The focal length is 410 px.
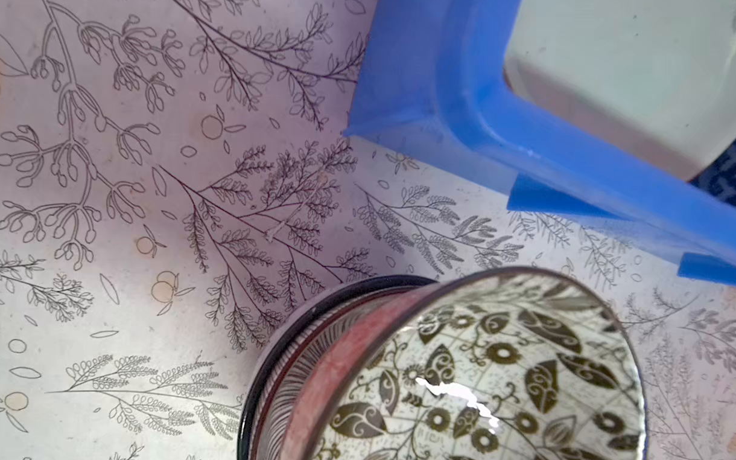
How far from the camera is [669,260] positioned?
318 millimetres

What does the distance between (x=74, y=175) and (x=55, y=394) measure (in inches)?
3.43

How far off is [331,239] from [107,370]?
11.7 cm

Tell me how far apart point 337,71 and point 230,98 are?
0.051 metres

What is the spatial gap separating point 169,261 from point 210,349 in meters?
0.044

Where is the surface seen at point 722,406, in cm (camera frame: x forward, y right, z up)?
(38.0, 28.2, -13.7)

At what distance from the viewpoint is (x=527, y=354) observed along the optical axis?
143mm

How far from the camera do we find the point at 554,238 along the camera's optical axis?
269mm

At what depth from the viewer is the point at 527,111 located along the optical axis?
0.115m

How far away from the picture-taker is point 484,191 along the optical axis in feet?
0.791

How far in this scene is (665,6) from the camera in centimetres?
23.6

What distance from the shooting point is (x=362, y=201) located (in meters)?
0.207

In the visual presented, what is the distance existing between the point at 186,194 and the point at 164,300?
4.5 cm

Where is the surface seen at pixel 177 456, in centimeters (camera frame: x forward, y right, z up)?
(17.1, -9.1, -10.2)

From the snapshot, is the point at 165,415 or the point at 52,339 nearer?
the point at 52,339

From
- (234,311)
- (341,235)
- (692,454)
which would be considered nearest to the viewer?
(234,311)

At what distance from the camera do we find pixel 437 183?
0.743ft

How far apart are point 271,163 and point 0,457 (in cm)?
16.6

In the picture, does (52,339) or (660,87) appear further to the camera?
(660,87)

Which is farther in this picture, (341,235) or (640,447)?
(341,235)

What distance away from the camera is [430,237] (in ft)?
0.748

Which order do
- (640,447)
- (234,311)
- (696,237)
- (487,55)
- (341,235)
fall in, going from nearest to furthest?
(487,55), (640,447), (696,237), (234,311), (341,235)

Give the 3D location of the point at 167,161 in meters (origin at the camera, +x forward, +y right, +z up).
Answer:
(0.161, -0.085, 0.027)
